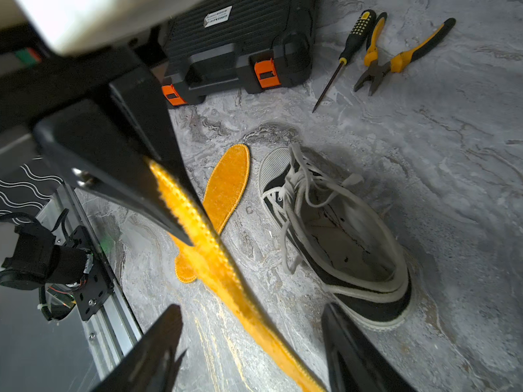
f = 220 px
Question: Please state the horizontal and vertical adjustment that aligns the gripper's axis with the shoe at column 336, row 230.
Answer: Shift 4.0 inches to the right and 3.0 inches down.

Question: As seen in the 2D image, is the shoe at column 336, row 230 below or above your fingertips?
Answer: In the 2D image, the shoe at column 336, row 230 is above the fingertips.

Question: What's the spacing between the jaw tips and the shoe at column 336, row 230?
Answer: I estimate 8.1 inches.

